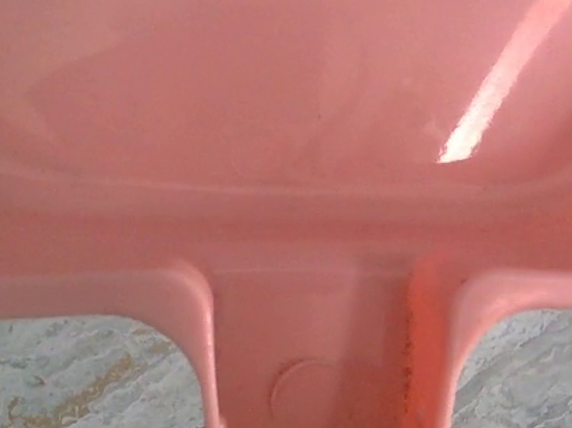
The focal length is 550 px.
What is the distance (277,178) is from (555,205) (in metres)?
0.042

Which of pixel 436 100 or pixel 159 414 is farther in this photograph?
pixel 159 414

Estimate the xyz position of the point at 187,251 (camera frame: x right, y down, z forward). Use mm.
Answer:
(-11, 4, 61)

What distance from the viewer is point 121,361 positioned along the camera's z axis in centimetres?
21.5

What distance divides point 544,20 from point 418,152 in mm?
29

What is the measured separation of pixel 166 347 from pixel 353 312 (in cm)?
16.9

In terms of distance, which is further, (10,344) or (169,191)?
(10,344)

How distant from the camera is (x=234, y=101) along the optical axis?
86 millimetres

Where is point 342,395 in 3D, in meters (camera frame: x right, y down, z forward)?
(0.006, 0.020, 0.060)

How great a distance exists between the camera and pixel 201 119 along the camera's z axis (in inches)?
3.37

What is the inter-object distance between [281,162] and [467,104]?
3.1cm

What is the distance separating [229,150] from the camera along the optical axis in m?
0.086

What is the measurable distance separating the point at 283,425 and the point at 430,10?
64 millimetres

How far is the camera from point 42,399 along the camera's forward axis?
218 millimetres

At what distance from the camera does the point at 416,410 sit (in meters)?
0.059

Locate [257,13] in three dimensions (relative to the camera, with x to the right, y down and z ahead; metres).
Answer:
(-0.004, -0.030, 0.084)

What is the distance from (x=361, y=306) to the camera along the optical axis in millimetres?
60

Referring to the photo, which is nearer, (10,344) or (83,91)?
(83,91)

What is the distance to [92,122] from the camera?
0.278 feet

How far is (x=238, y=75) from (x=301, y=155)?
1.5 centimetres

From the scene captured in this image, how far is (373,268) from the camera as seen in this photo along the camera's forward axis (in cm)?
6.0
